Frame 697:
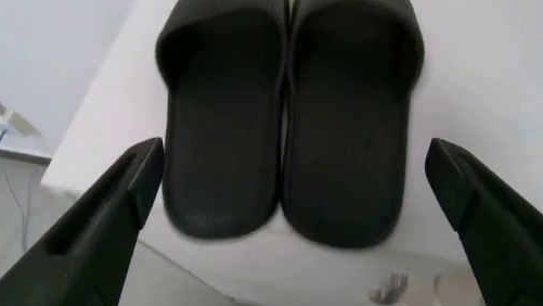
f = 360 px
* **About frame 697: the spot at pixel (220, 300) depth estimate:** 77.5 cm.
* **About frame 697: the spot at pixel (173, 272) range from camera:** 81.3 cm.
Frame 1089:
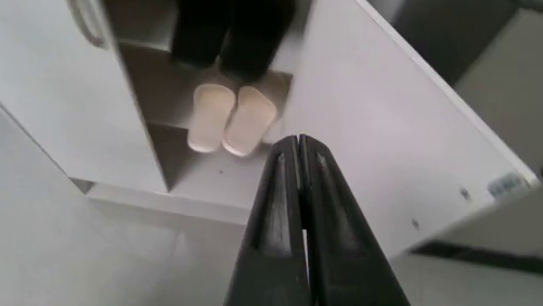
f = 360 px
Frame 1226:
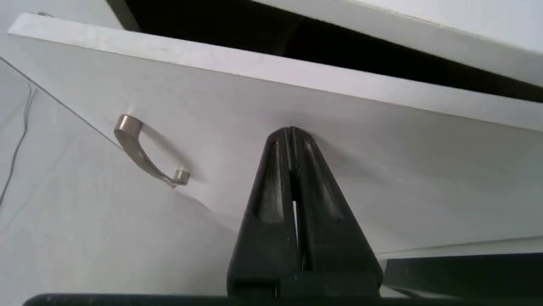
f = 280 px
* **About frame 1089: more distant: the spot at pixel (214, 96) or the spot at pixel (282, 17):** The spot at pixel (214, 96).
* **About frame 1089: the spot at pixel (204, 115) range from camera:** 58.2 cm.
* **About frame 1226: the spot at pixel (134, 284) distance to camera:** 79.4 cm.
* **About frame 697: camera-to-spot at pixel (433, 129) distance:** 22.6 cm.
